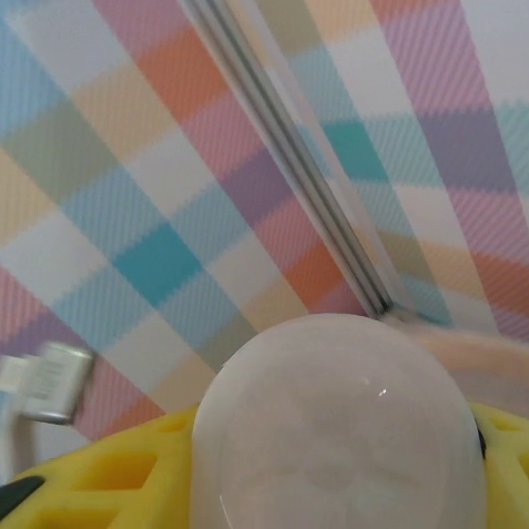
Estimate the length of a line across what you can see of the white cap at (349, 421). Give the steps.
Actual size ≈ 4.8 cm
Edge pixels: (195, 421), (474, 421)
Apparent size = 474 - 195 = 279 px
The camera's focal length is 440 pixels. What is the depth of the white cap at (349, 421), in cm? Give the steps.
Depth = focal length * actual size / apparent size = 440 * 4.8 / 279 = 7.6 cm
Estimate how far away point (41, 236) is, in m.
0.499
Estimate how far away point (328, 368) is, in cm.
7.8
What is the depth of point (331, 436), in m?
0.075
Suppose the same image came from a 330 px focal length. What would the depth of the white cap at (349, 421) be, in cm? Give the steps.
Depth = focal length * actual size / apparent size = 330 * 4.8 / 279 = 5.7 cm
